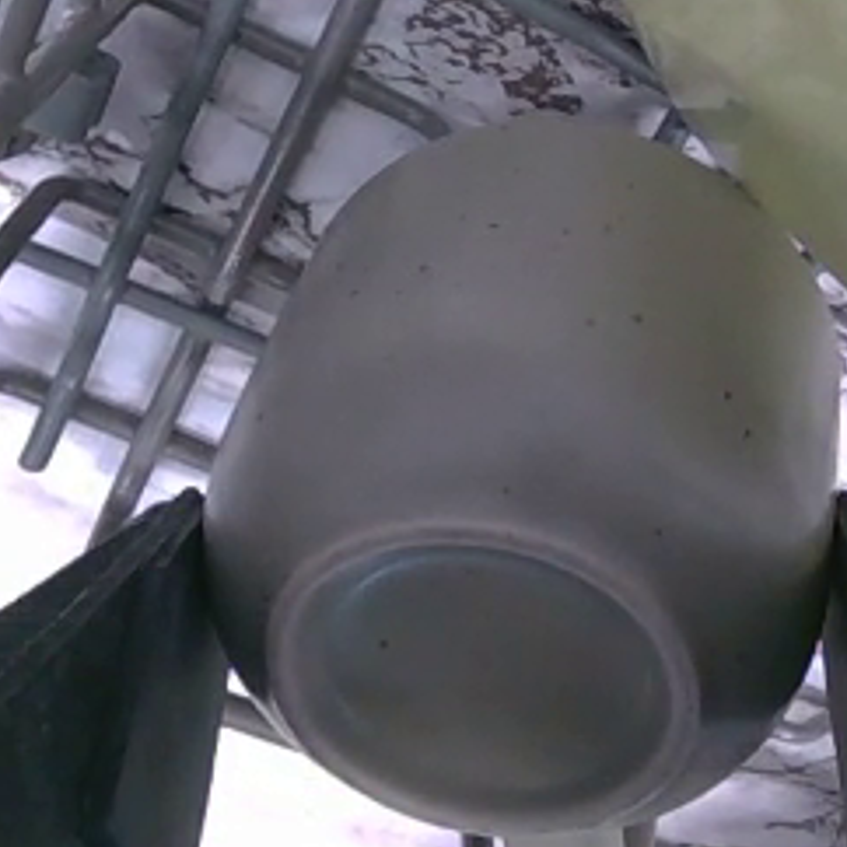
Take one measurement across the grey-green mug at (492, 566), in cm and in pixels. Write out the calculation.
Physical span ≈ 6.7 cm
Endpoints: (348, 781), (742, 194)
Span in pixels = √((742 - 348)² + (781 - 194)²) = 707 px
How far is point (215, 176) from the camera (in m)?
0.18
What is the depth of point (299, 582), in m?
0.11
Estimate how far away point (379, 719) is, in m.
0.12
